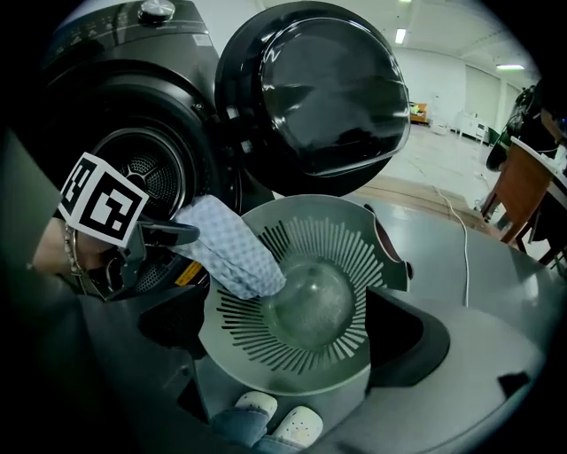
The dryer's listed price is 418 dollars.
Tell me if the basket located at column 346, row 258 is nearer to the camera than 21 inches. Yes
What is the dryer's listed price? 418 dollars
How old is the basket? The photo doesn't show how old the basket is, so I can't tell.
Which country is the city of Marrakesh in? Morocco
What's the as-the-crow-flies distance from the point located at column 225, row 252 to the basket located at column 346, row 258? 12.0 inches
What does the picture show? A gripper is holding a checked cloth over a slotted laundry basket, next to a front-loading machine with its round door open.
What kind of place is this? It is an indoor room with white walls, ceiling lights and a pale, shiny floor in the background.
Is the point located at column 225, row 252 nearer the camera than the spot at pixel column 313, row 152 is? No
